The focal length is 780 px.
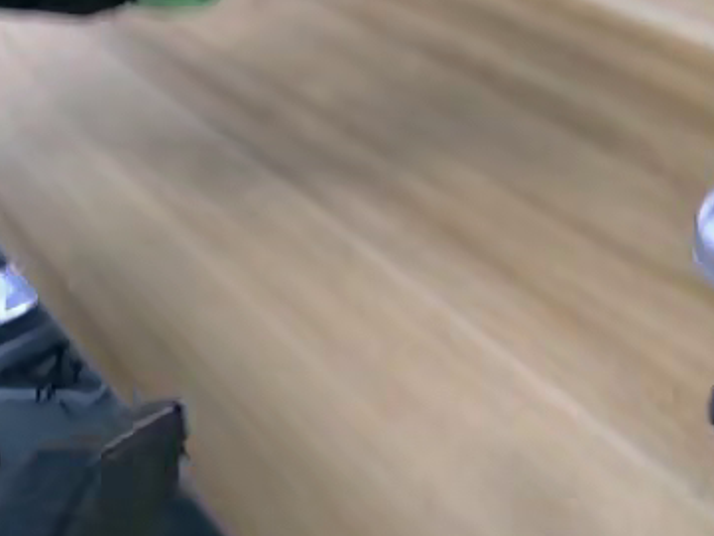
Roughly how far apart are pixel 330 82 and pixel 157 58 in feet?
0.361

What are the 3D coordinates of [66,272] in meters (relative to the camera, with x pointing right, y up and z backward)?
(-0.133, -0.003, -0.363)

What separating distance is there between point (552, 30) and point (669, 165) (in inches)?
3.75

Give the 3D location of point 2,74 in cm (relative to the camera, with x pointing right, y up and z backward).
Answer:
(-20.7, 11.2, -47.2)

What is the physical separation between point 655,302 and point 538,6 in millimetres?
168

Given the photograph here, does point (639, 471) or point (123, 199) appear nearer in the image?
point (639, 471)

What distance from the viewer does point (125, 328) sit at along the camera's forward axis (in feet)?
1.098

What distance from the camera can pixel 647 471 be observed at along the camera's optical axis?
0.237 metres

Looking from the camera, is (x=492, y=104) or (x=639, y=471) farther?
(x=492, y=104)

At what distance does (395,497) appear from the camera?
0.258 meters

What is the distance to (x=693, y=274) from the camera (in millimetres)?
269

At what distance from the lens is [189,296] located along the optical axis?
1.097ft

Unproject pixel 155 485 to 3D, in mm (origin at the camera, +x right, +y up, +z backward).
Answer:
(-24, -26, -94)

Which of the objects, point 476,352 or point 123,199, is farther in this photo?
point 123,199

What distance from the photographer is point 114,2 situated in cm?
24.4

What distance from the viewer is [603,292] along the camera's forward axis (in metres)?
0.276

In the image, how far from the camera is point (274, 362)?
0.303 m

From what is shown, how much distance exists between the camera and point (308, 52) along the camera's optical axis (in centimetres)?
40.0

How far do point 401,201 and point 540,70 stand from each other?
87 mm

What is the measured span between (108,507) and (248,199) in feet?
0.935

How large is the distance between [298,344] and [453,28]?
174mm
